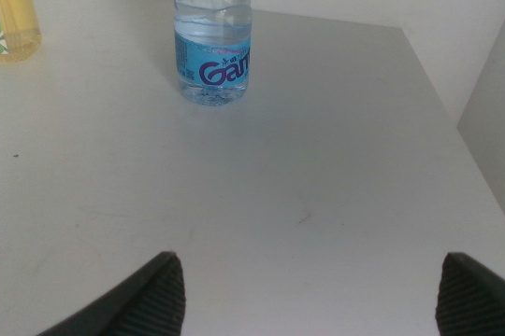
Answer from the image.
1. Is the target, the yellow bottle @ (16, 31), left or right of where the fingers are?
Left
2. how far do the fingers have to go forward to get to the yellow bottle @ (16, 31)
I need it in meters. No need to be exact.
About 0.32 m
